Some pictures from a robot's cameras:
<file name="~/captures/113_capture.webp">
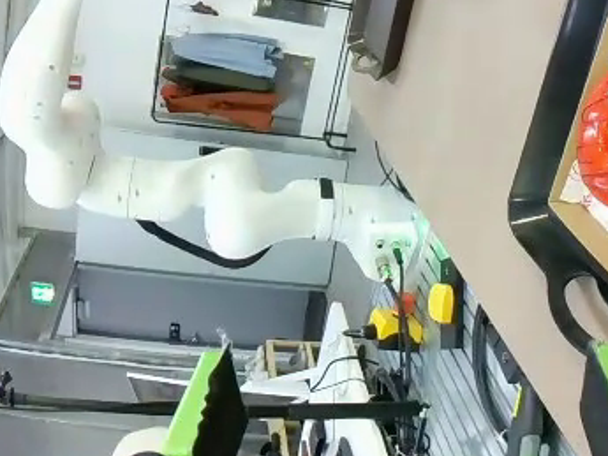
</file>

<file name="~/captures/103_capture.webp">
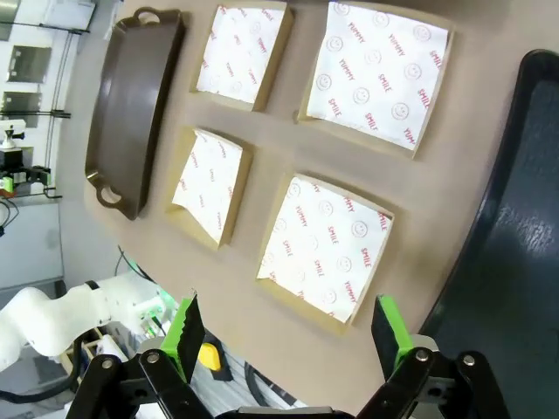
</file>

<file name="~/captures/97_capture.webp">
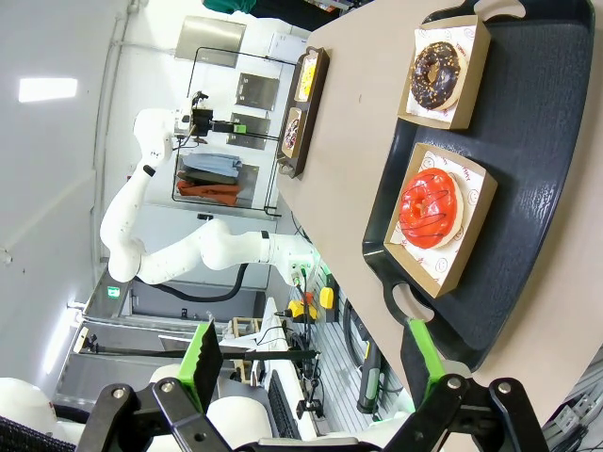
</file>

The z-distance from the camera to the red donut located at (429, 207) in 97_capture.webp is 0.357 m.
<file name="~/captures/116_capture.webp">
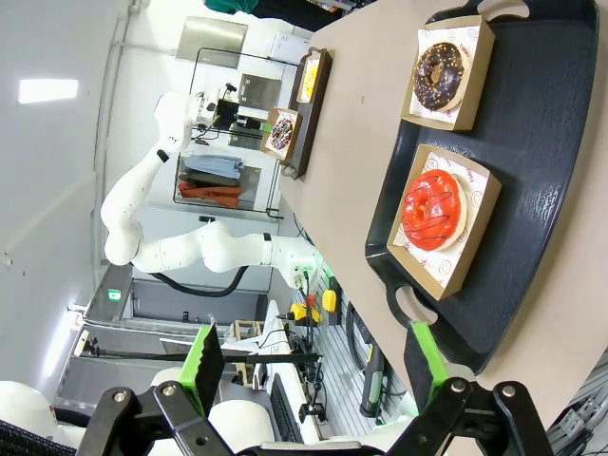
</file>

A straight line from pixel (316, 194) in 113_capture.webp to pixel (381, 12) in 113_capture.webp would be 0.347 m long.
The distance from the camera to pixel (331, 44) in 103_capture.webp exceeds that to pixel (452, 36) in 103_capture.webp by 0.054 m.
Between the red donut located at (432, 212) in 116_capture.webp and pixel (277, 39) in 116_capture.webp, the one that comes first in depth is the red donut located at (432, 212) in 116_capture.webp.
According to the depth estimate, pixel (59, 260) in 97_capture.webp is 2.944 m from the camera.
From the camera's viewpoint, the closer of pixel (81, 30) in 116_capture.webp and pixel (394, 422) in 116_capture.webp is pixel (394, 422) in 116_capture.webp.
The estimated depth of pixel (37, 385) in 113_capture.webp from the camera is 3.786 m.
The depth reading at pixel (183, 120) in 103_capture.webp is 0.470 m.
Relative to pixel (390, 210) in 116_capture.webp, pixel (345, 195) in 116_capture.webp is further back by 0.189 m.
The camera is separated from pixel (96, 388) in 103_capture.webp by 0.072 m.
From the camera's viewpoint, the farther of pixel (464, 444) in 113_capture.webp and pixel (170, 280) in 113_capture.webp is pixel (170, 280) in 113_capture.webp.
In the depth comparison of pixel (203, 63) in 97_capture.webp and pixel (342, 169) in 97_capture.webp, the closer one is pixel (342, 169) in 97_capture.webp.
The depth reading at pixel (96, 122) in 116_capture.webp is 3.512 m.
